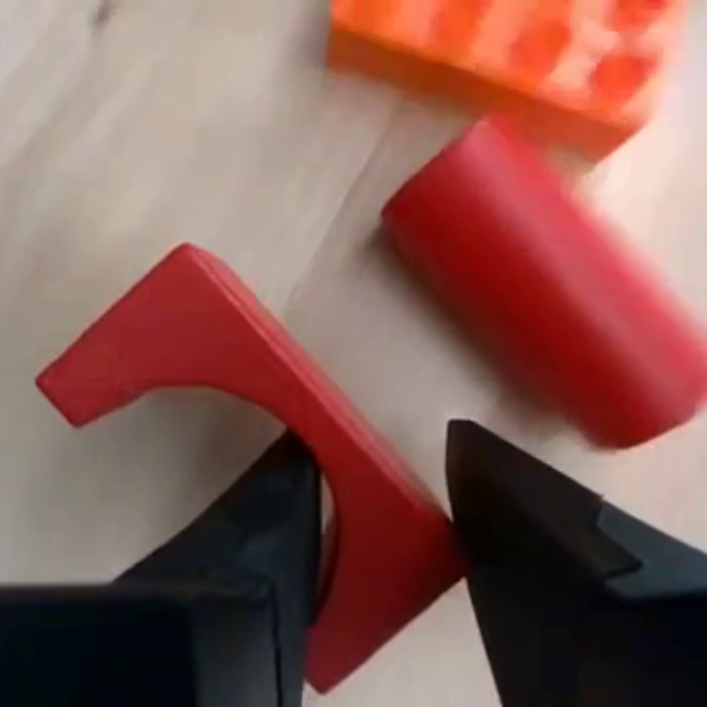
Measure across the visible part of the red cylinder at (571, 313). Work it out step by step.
Real size ≈ 6.1 cm
Endpoints: (430, 162), (677, 426)
Apparent size = √((677 - 430)² + (426 - 162)²) = 362 px
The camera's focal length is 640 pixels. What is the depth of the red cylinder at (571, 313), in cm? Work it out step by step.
Depth = focal length × real size / apparent size = 640 × 6.1 / 362 = 10.8 cm
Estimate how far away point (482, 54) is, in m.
0.12
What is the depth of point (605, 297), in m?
0.11
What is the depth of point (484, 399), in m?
0.13
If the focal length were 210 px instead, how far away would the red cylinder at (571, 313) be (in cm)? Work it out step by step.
Depth = focal length × real size / apparent size = 210 × 6.1 / 362 = 3.5 cm
